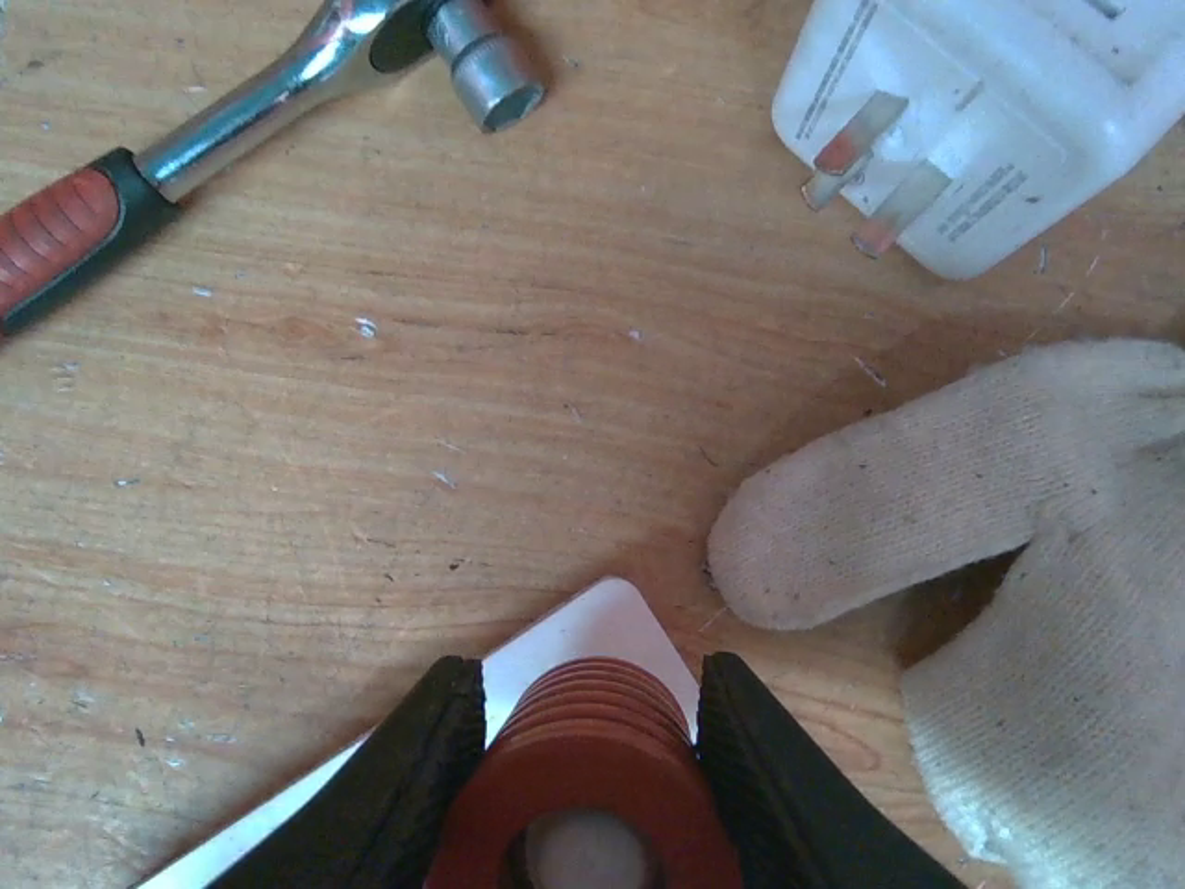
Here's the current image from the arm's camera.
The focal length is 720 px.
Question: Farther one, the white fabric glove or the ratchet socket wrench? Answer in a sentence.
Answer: The ratchet socket wrench is farther.

